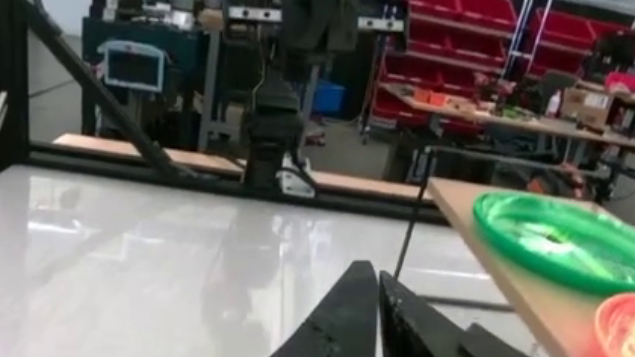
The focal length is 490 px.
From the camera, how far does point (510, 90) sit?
3.307 metres

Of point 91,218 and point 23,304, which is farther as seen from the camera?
point 91,218

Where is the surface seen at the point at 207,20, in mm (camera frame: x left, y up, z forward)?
(552, 795, 2496)

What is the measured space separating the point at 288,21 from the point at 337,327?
42.5 centimetres

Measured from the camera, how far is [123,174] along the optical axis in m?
0.690

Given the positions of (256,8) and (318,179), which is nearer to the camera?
(256,8)

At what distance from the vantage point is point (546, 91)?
334.4 cm

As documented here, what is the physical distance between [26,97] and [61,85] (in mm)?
3382

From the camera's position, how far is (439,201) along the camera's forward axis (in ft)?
1.479

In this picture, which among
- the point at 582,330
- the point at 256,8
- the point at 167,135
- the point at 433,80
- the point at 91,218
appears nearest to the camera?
the point at 582,330

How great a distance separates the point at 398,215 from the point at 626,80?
11.721 ft

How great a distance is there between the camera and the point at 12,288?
1.422ft

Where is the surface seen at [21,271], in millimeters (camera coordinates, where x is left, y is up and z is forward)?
(279, -88, 458)

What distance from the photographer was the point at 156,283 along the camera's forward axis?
1.581 ft

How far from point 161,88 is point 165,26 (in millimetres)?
301

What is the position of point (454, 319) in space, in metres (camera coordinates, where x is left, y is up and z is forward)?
(-0.147, -0.153, 0.523)

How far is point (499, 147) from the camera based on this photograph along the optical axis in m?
3.127

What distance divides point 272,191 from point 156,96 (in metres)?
2.001

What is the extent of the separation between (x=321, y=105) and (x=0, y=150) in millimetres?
3249

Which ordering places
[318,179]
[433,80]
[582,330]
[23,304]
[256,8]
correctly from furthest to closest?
[433,80] → [318,179] → [256,8] → [23,304] → [582,330]

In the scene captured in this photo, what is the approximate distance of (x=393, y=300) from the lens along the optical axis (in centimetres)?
8.6

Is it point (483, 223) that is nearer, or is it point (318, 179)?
point (483, 223)

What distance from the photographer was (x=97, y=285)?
1.512 feet
